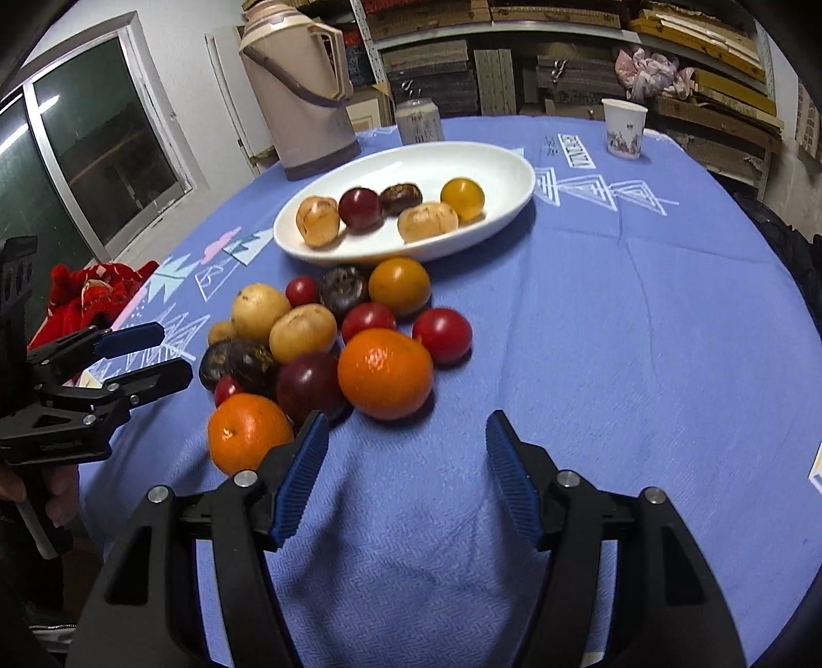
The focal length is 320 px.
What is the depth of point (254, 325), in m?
0.190
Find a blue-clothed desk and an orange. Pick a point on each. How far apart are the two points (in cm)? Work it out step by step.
Blue-clothed desk: at (641, 334), depth ≈ 15.1 cm
Orange: at (386, 372), depth ≈ 13.5 cm
Offset across the image ≈ 15.1 cm
Depth offset = 15.1 - 13.5 = 1.6 cm
Total distance = √(offset across the image² + depth offset²) = √(15.1² + 1.6²) = 15.2 cm
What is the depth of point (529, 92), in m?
1.154
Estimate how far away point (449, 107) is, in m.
1.136
